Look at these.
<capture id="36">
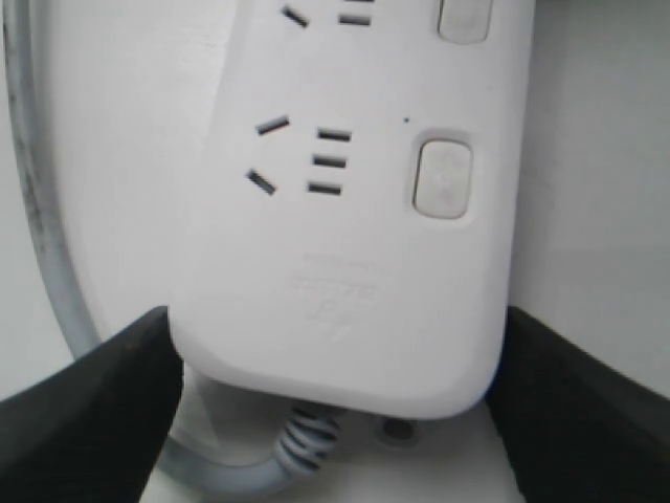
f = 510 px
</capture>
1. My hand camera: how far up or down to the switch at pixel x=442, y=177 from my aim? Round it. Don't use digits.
Up: two inches.
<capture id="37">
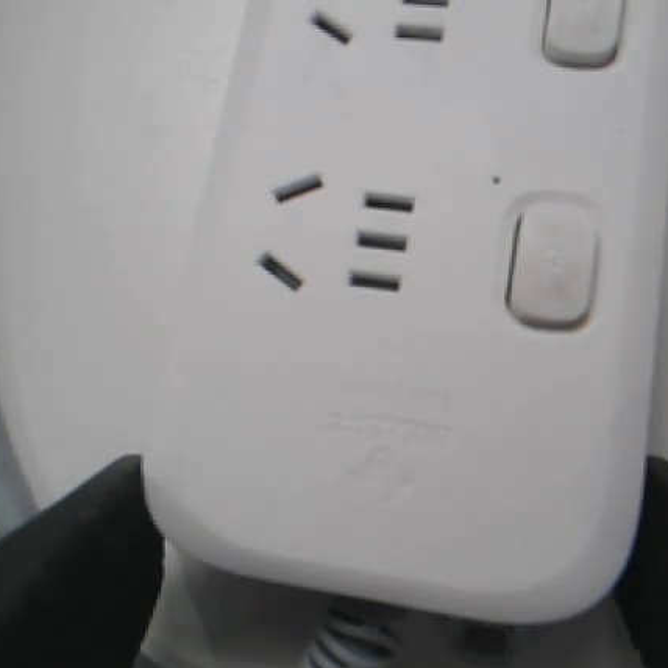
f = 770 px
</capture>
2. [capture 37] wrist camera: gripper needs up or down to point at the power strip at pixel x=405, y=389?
Up.
